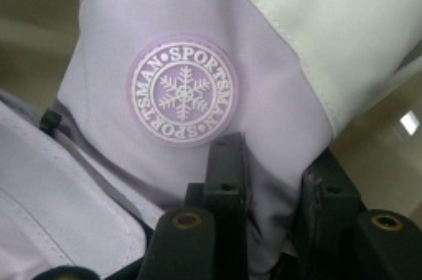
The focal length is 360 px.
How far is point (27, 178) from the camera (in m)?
0.09
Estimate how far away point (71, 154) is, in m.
0.09
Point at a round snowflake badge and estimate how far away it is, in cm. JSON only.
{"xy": [183, 92], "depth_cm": 8.2}
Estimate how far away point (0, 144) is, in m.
0.09
